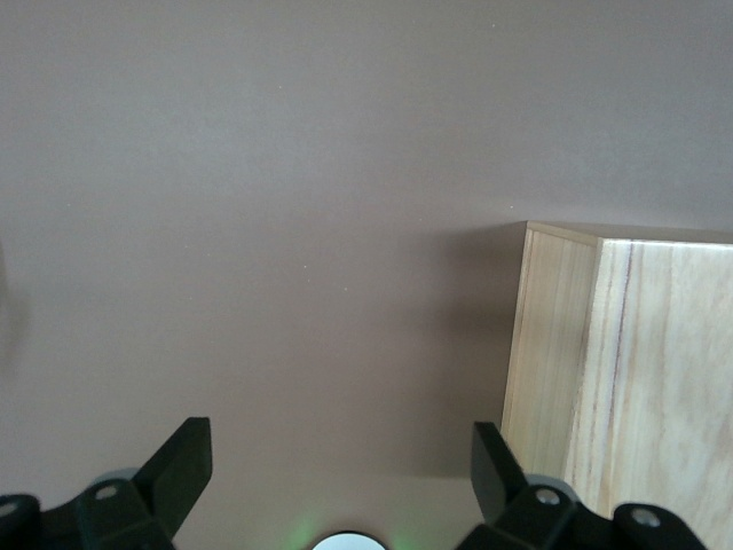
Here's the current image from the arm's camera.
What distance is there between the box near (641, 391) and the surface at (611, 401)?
0.032 m
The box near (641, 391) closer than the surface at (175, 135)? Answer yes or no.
Yes
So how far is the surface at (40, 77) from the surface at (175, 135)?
Around 0.190 m.
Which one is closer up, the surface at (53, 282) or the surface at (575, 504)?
Going with the surface at (575, 504).
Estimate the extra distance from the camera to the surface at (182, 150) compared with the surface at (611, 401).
About 0.156 m.
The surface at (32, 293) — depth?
The camera is 0.647 m from the surface at (32, 293).
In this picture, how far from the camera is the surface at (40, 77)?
I'd say 0.587 m.
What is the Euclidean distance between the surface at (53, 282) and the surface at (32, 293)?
About 0.037 m, straight-line.
